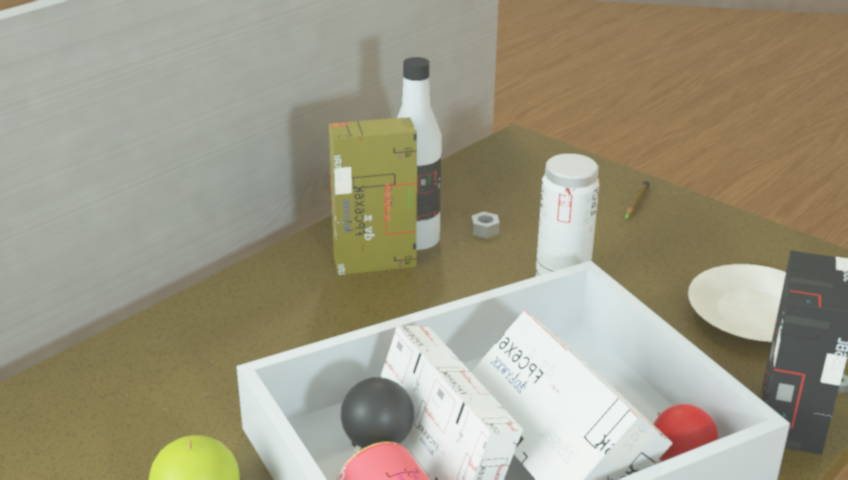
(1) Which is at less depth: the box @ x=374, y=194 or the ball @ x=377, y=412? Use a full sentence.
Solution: Of the box @ x=374, y=194 and the ball @ x=377, y=412, the lower depth value goes to the ball.
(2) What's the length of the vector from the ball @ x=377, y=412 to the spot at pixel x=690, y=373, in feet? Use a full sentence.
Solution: From the ball @ x=377, y=412 to the spot at pixel x=690, y=373 it is 1.0 ft.
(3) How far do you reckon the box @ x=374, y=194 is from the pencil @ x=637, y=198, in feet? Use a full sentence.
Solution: In the real scene, the box @ x=374, y=194 and the pencil @ x=637, y=198 are separated by 1.3 ft, point to point.
